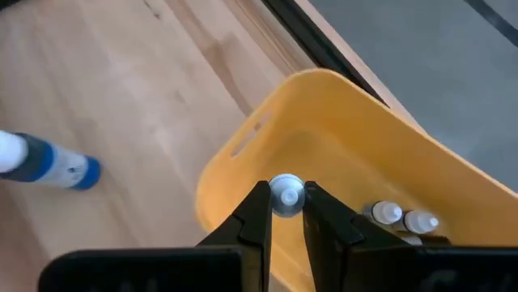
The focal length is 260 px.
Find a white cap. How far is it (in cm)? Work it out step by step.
Position in the image: (387, 212)
Edge pixels: (372, 212), (402, 212)
Span in pixels = 402 - 372 = 30 px
True span: about 2.3 cm
Depth = focal length * true span / span in pixels = 260 * 2.3 / 30 = 19.9 cm
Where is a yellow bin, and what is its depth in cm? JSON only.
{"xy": [332, 138], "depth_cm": 25.2}
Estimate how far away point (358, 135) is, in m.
0.227
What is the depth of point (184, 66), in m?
0.289
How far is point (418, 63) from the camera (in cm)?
120.9
